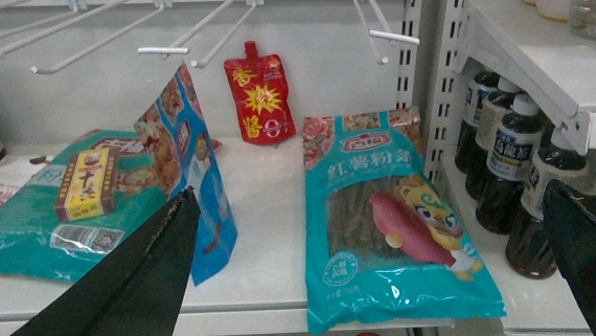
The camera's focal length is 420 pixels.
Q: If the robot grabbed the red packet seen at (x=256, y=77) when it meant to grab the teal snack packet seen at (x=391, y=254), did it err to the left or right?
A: left
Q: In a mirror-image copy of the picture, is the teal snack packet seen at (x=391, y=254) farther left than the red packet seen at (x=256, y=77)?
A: yes
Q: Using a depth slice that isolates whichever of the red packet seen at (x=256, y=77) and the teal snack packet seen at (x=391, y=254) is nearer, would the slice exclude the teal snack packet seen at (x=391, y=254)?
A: no
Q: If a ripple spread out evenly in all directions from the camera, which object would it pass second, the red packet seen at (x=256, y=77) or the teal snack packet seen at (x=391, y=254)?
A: the red packet
